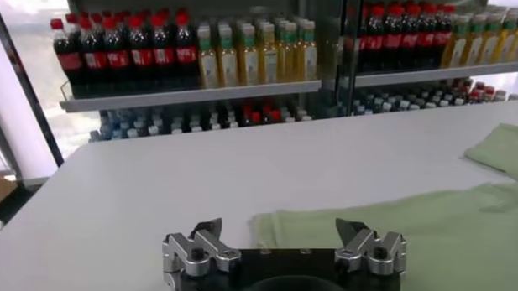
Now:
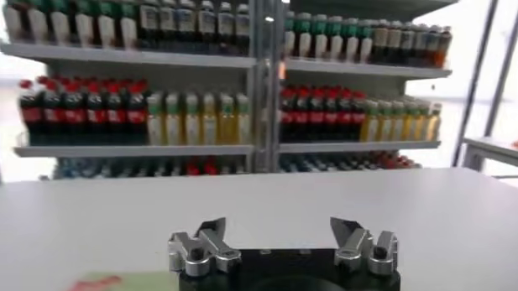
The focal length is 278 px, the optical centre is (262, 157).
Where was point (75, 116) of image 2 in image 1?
[118, 59]
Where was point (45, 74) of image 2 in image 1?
[70, 10]
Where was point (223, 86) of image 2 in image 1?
[273, 11]
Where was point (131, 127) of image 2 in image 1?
[182, 67]
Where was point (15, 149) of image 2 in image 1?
[61, 104]
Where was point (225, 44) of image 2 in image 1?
out of view
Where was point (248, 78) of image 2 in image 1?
out of view
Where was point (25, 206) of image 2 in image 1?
[128, 176]
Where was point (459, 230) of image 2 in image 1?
out of view
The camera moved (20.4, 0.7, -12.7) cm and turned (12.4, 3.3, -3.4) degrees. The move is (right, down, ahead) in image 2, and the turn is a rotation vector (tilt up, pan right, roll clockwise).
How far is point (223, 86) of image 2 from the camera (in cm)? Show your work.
Match in image 1: (273, 11)
Lens distortion: small
With the camera's turn undone = (273, 11) rotated by (-12.4, -3.3, 3.4) degrees = (263, 81)
Parallax in x = 263 − 223 = 40 px
Pixels from centre = 263 − 262 = 1 px
Depth = (focal length × move right − pixels from centre × move ahead) ÷ parallax = (278 × 20.4 − 1 × (-12.7)) ÷ 40 = (5671.2 − (-12.7)) ÷ 40 = 5683.9 ÷ 40 = 142.1 cm
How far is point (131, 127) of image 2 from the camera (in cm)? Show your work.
Match in image 1: (182, 67)
Lens distortion: small
With the camera's turn undone = (182, 67) rotated by (-12.4, -3.3, 3.4) degrees = (172, 124)
Parallax in x = 172 − 131 = 41 px
Pixels from centre = 172 − 262 = -90 px
Depth = (focal length × move right − pixels from centre × move ahead) ÷ parallax = (278 × 20.4 − (-90) × (-12.7)) ÷ 41 = (5671.2 − 1143) ÷ 41 = 4528.2 ÷ 41 = 110.4 cm
